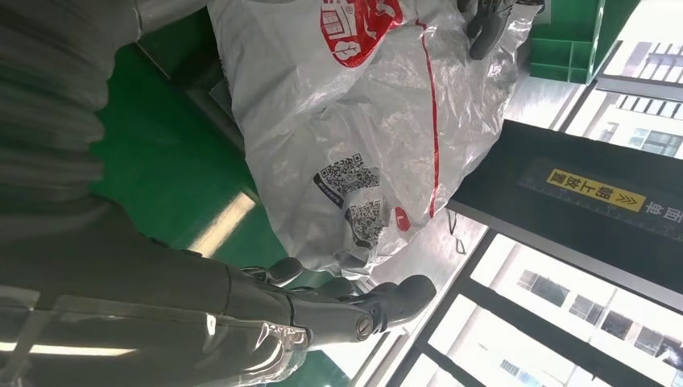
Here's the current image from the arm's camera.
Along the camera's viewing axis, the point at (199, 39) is 19.1 centimeters out.
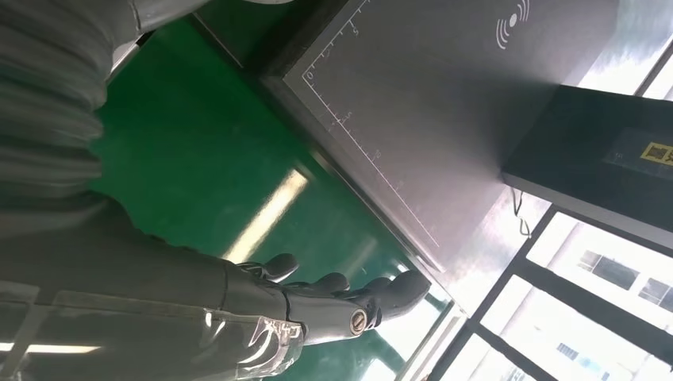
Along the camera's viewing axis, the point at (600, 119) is 32.3 centimeters out.
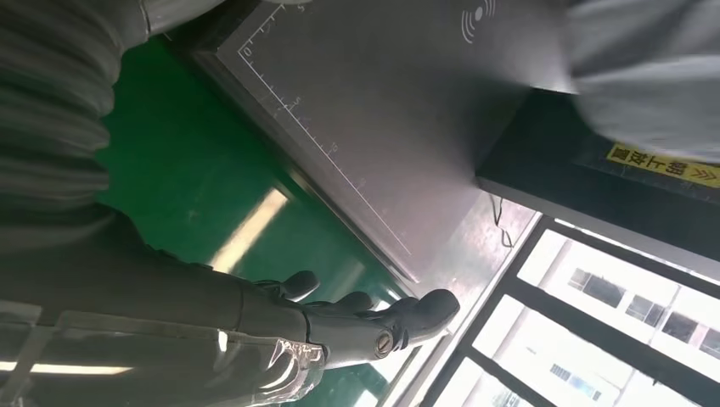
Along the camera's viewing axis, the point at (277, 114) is 19.5 centimeters out.
